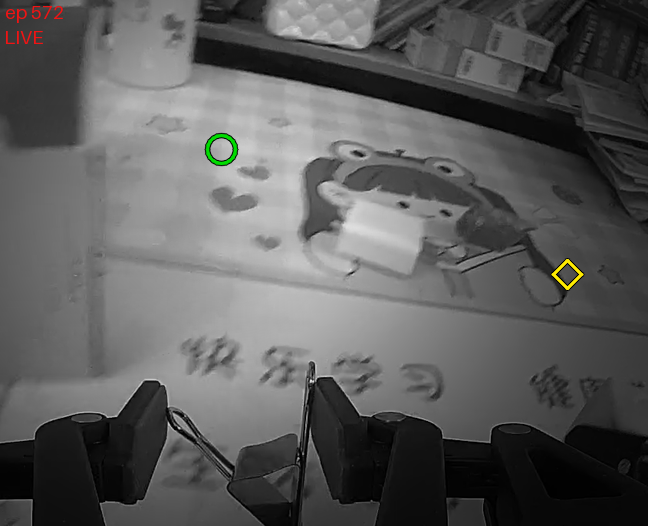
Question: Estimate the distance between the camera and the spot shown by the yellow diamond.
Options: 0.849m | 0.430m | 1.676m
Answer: 0.430m

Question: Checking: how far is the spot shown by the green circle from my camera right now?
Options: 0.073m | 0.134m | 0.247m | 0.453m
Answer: 0.453m

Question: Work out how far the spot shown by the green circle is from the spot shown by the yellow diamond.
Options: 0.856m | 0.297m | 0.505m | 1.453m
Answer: 0.297m

